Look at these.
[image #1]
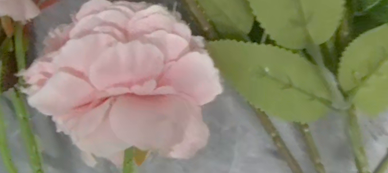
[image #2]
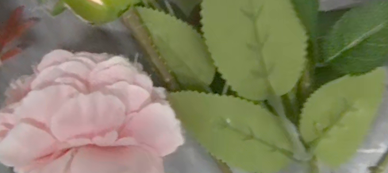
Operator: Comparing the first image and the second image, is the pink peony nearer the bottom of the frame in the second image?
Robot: Yes
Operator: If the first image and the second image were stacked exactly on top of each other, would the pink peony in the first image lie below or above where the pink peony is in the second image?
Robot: Above
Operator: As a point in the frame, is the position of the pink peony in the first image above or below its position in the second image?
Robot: Above
